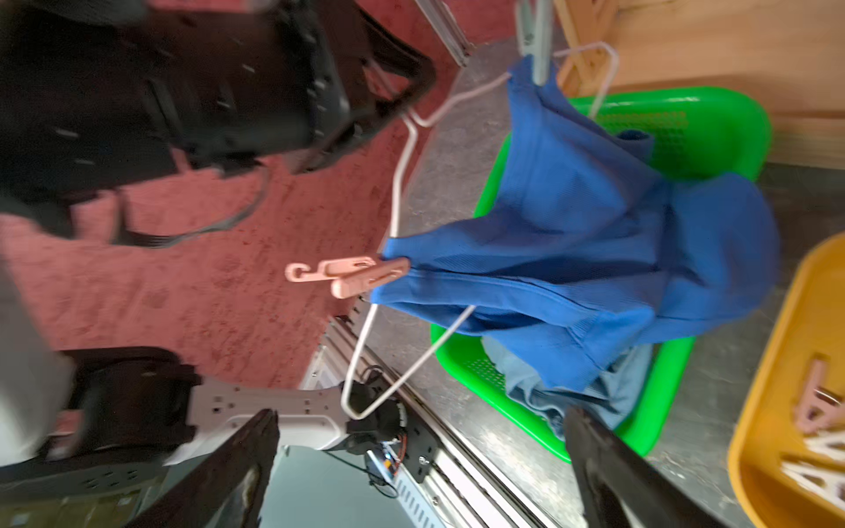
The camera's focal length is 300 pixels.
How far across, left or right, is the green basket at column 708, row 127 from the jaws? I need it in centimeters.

right 30.3 centimeters

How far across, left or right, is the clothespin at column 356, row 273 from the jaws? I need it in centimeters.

left 4.1 centimeters

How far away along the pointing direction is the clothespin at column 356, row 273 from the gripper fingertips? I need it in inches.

4.1 inches

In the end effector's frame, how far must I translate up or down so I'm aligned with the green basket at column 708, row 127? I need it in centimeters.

up 6.4 centimeters

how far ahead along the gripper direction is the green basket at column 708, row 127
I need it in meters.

0.274 meters

